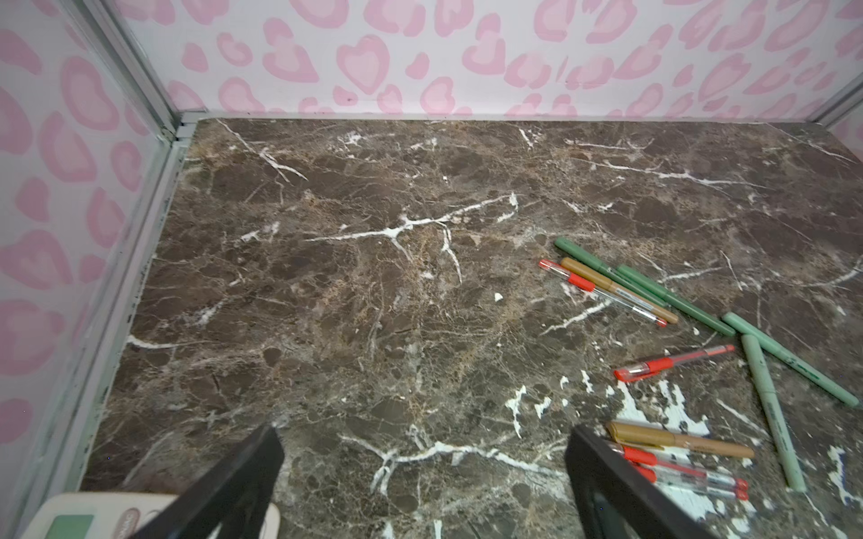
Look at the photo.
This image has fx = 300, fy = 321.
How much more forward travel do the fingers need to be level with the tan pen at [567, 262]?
10.2in in the pointing direction.
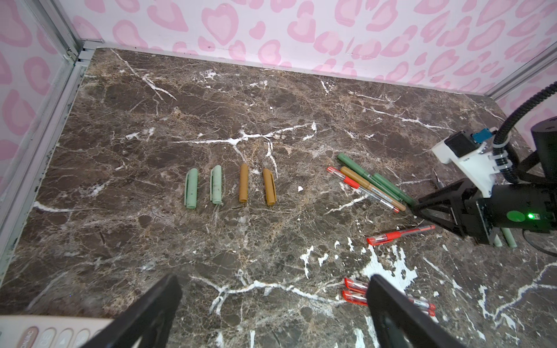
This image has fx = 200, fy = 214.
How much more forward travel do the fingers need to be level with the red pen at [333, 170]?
10.4in in the pointing direction.
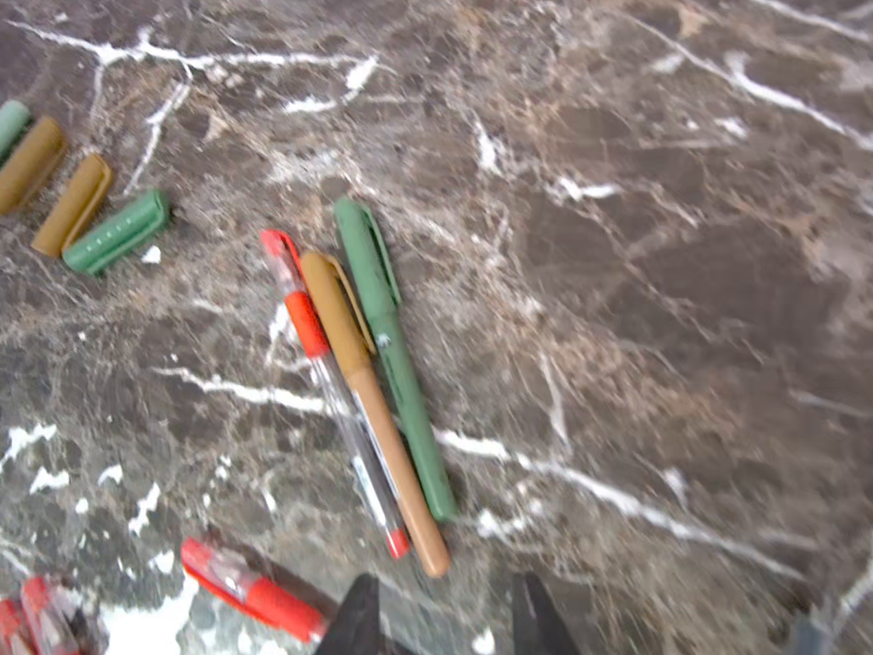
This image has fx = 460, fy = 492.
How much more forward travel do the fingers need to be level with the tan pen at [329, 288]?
5.0in in the pointing direction.
